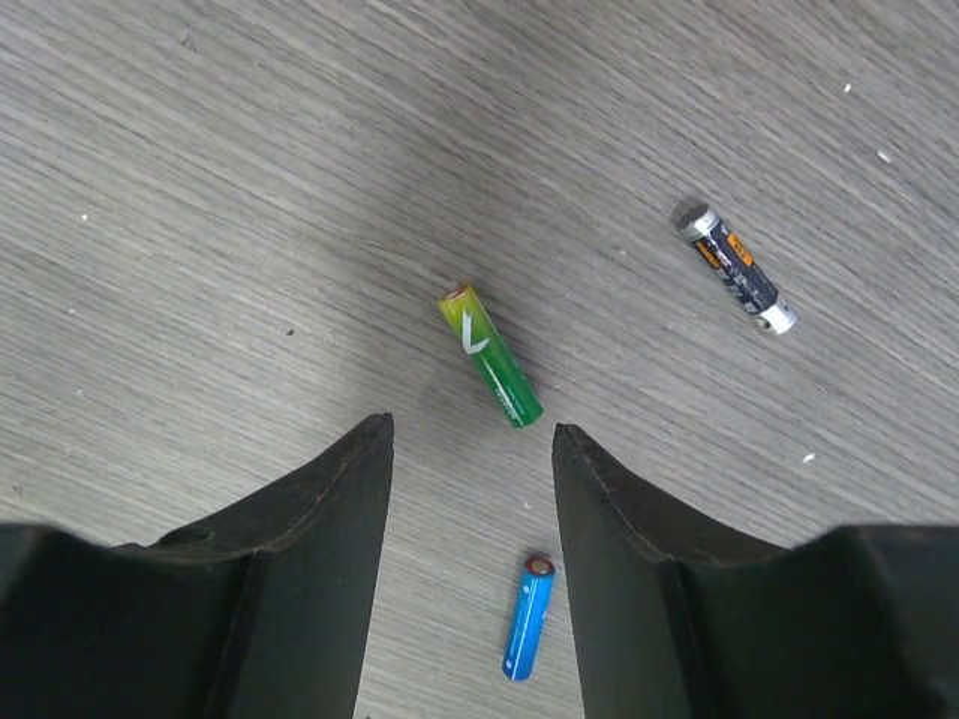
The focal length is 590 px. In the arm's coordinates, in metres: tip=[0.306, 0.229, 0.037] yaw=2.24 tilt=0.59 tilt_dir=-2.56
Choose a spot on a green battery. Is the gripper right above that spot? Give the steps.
Green battery: pixel (490, 375)
Going straight down, the gripper lands at: (467, 399)
Error right in the picture: about 0.005 m
Error up in the picture: about 0.010 m
Picture right, in the arm's axes = (cos(yaw), sin(yaw)) = (cos(2.24), sin(2.24)) = (-0.620, 0.784)
Picture up, in the arm's axes = (-sin(yaw), cos(yaw)) = (-0.784, -0.620)
Move = error right * picture right + error up * picture up = 0.005 * (-0.620, 0.784) + 0.010 * (-0.784, -0.620) = (-0.011, -0.002) m
Goal = tip + move = (0.306, 0.229) + (-0.011, -0.002) = (0.295, 0.227) m
Length of the move = sqrt((-0.011)^2 + (-0.002)^2) = 0.011 m
Lined up (within 0.02 m)? 0.011 < 0.02, so yes
